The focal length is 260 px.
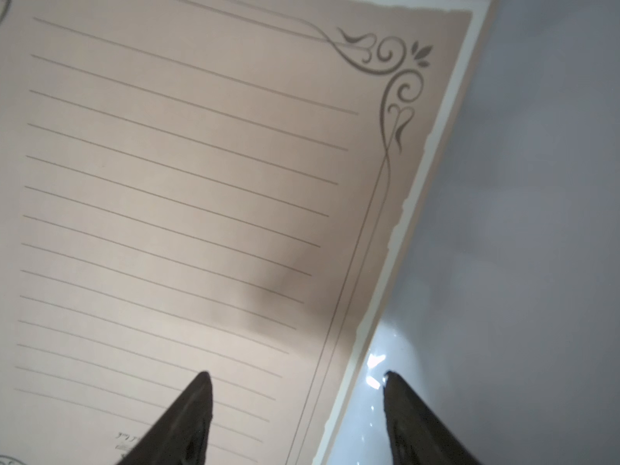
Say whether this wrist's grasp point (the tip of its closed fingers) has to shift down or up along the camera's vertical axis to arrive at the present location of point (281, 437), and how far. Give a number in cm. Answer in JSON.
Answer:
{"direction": "down", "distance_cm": 4.2}

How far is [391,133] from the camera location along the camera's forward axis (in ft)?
0.32

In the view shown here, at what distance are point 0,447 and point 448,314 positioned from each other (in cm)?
23.3

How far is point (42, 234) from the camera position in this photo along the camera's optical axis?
10.7 centimetres

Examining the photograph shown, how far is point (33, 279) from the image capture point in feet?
0.36

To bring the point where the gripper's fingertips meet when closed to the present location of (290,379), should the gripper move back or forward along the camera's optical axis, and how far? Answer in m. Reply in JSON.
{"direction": "forward", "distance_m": 0.025}

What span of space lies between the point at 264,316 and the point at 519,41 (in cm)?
13.2

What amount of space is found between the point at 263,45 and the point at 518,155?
0.10 m

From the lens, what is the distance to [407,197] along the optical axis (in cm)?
10.3

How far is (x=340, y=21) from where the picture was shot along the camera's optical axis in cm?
9.2

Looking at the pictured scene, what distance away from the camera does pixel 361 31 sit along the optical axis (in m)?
0.09

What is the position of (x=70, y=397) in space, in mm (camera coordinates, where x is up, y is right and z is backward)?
(-77, -120, -123)

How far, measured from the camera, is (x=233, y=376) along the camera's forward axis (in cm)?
12.0

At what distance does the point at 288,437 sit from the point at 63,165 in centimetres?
15.1

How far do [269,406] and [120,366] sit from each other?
0.07 meters

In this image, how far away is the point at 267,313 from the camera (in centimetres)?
11.4

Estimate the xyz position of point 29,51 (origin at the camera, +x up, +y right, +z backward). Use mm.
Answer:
(64, -106, -93)

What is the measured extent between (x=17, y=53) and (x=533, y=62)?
0.612 ft

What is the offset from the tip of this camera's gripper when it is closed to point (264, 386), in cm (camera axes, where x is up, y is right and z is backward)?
(-1.6, -1.7, -2.6)

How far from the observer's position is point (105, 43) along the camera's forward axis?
9.3 cm

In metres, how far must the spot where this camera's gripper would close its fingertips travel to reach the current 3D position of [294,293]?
0.03

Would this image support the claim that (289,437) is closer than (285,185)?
No

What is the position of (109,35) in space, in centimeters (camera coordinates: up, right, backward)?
(6.8, -7.4, -9.3)

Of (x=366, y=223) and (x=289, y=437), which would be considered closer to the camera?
(x=366, y=223)
